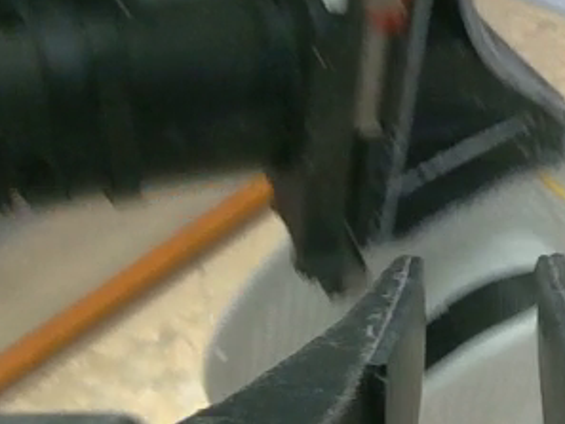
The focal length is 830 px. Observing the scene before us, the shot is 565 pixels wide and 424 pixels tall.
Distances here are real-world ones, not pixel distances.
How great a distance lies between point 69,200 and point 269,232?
51.5 cm

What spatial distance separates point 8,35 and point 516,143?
132mm

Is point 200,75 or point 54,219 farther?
point 54,219

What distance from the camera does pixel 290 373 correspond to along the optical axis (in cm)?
9.5

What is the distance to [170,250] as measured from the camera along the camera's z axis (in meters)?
0.67

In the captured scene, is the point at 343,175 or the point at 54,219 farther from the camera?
the point at 54,219

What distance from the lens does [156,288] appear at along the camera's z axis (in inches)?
26.62

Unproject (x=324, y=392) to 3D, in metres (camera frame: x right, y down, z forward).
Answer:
(0.004, 0.019, 0.087)

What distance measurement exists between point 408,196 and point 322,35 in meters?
0.07

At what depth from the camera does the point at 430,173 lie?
0.718 feet

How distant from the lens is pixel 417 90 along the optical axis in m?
0.20

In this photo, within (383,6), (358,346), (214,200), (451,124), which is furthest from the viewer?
(214,200)

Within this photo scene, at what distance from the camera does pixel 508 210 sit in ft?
0.82

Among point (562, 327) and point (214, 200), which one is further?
point (214, 200)

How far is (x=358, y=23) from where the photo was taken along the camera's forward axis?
15.4 centimetres

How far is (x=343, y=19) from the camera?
154mm

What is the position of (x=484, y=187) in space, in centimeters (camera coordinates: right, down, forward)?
(5.8, -0.7, 23.3)

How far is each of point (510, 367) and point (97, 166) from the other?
0.11 m

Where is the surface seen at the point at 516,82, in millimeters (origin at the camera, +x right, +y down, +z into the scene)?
(60, -34, 209)

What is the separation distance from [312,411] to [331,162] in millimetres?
102

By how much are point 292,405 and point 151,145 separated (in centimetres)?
10.2

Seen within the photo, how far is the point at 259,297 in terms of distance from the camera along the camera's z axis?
250 millimetres

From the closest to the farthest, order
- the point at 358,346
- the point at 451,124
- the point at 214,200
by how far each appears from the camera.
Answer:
the point at 358,346
the point at 451,124
the point at 214,200
